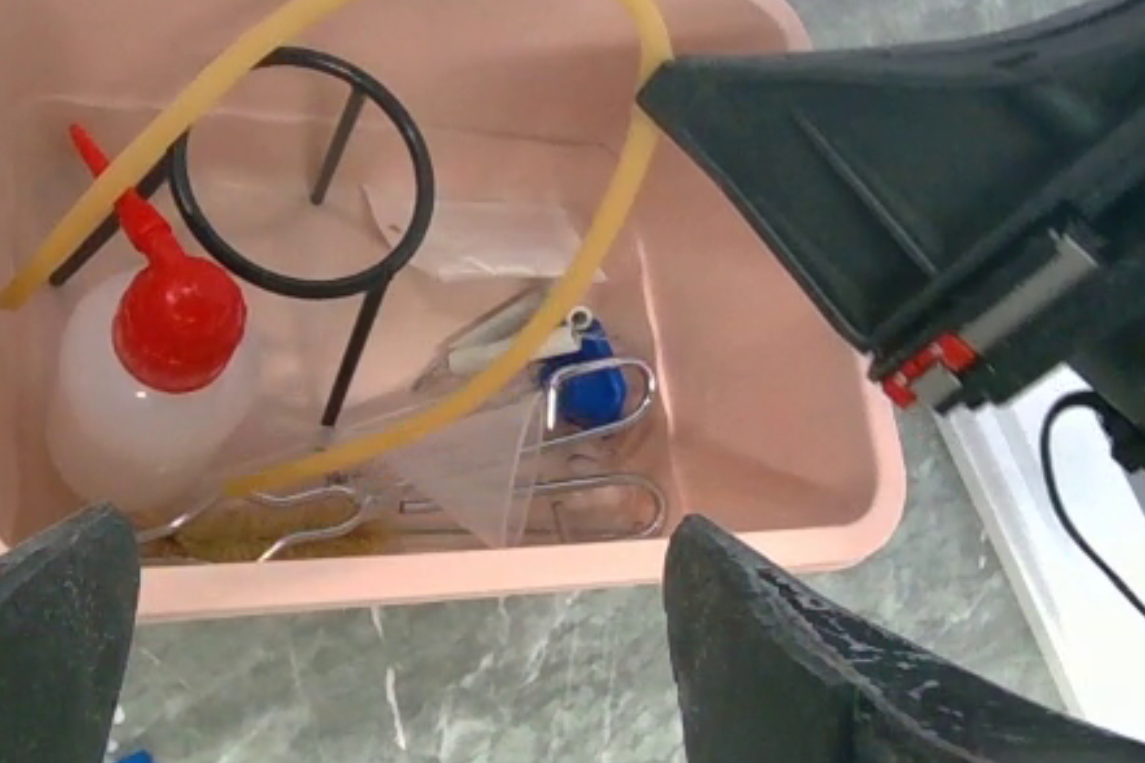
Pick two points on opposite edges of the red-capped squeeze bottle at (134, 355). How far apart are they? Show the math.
True size ≈ 5.9 cm
Opposite edges: (65, 327), (252, 405)
Apparent size = √((252 - 65)² + (405 - 327)²) = 203 px
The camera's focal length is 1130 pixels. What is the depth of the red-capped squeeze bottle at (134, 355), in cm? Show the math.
Depth = focal length · true size / apparent size = 1130 · 5.9 / 203 = 32.8 cm
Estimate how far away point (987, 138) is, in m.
0.23
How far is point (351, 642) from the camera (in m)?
0.43
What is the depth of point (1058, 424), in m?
0.58
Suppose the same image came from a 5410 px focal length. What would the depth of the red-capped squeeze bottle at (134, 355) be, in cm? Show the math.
Depth = focal length · true size / apparent size = 5410 · 5.9 / 203 = 157.2 cm
